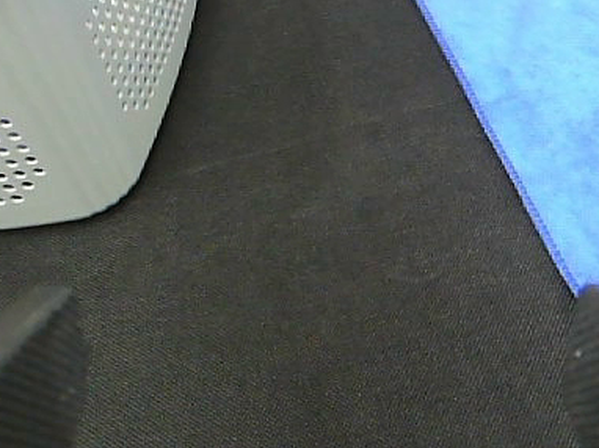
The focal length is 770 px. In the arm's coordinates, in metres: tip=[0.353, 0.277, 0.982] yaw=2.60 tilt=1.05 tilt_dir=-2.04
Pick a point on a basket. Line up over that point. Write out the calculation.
Basket: at (32, 96)
Going straight down, the gripper lands: below the image
Error right in the image ~ -0.155 m
Error up in the image ~ 0.200 m
Image right, in the arm's axes = (cos(yaw), sin(yaw)) = (cos(2.60), sin(2.60)) = (-0.857, 0.516)
Image up, in the arm's axes = (-sin(yaw), cos(yaw)) = (-0.516, -0.857)
Move = error right * image right + error up * image up = -0.155 * (-0.857, 0.516) + 0.200 * (-0.516, -0.857) = (0.030, -0.251) m
Goal = tip + move = (0.353, 0.277) + (0.030, -0.251) = (0.383, 0.026) m
Length of the move = sqrt(0.030**2 + (-0.251)**2) = 0.253 m
Already lined up (within 0.02 m)? 0.253 >= 0.02, so no
